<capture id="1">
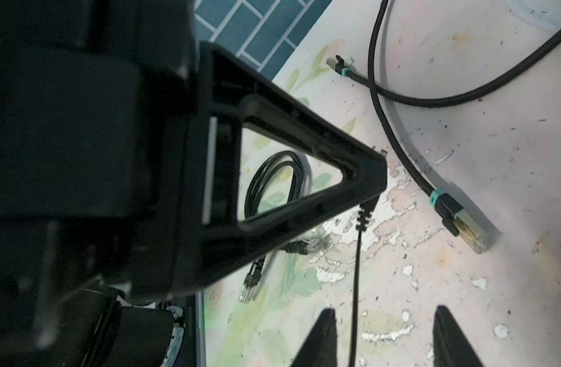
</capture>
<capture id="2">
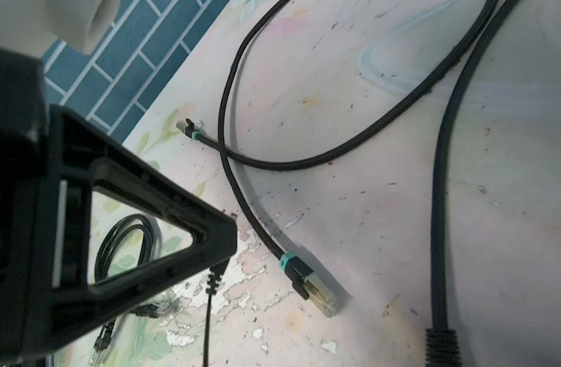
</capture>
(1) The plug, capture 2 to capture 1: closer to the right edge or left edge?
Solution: right edge
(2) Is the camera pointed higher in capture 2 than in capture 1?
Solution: yes
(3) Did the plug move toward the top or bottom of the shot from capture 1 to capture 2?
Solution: bottom
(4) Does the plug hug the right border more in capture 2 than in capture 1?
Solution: no
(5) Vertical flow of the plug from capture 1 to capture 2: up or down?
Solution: down
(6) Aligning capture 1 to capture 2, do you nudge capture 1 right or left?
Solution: left
